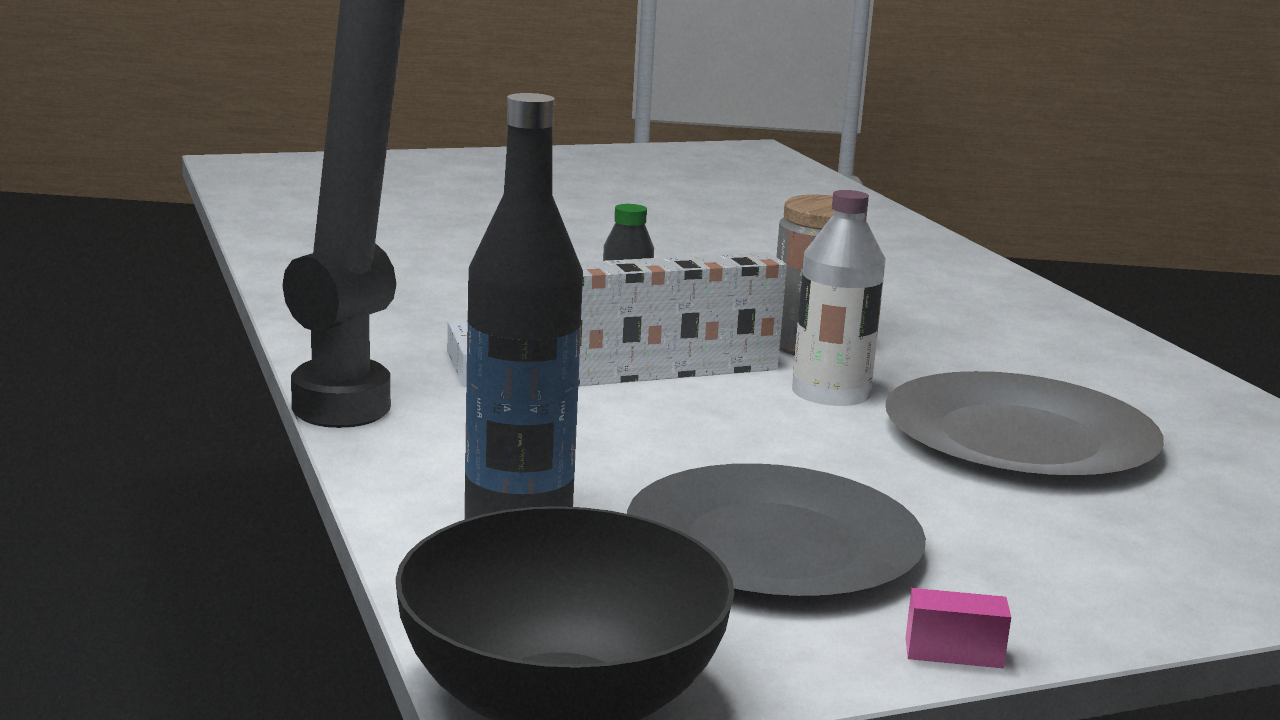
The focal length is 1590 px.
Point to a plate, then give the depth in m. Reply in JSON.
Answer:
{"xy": [1024, 423], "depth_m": 1.339}

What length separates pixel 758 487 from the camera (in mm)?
1174

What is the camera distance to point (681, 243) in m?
1.824

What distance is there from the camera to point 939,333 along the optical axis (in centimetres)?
156.5

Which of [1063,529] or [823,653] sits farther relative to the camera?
[1063,529]

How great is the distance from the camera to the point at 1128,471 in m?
1.263

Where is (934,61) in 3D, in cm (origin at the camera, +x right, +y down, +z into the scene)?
(74.5, -75.5, 402.1)

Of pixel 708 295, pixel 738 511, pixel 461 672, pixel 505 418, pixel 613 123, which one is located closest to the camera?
pixel 461 672

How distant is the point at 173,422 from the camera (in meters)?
2.849

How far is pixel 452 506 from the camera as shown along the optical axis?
1.138 m

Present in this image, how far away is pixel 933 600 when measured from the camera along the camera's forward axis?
96.8cm

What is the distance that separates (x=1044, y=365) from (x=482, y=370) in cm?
65.7

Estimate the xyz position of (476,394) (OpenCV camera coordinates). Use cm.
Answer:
(-10.9, 2.3, 105.9)

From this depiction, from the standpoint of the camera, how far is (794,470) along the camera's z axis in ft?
3.913

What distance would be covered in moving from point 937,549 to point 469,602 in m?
0.352

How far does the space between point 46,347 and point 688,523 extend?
7.848 ft

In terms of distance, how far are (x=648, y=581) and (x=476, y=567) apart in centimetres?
10.4
